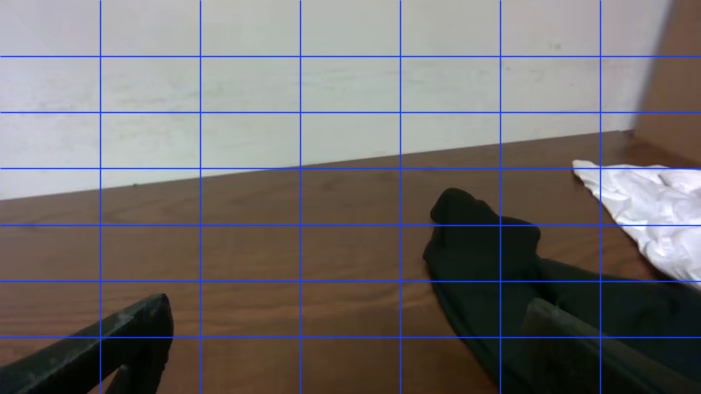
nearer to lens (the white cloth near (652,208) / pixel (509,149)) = the white cloth near (652,208)
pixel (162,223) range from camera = 19.3 in
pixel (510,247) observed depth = 13.7 in
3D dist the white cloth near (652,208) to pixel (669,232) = 1.8 in
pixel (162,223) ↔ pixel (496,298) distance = 17.0 in
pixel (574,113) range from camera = 24.5 in
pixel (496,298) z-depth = 11.4 in
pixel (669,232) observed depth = 14.6 in
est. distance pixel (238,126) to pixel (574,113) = 22.9 in
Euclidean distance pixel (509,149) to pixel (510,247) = 12.6 in
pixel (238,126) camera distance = 22.8 in
